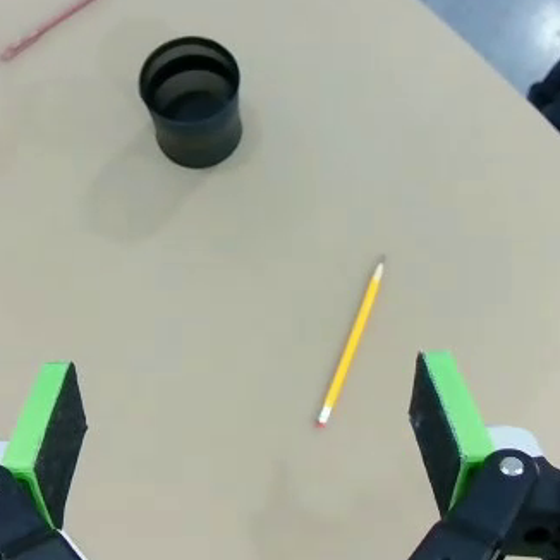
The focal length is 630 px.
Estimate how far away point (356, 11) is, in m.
0.628
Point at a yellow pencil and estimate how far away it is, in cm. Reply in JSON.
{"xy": [377, 279], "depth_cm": 53.5}
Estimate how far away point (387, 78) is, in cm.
60.1
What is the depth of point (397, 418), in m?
0.500
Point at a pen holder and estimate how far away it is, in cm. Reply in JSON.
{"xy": [189, 81], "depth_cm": 54.9}
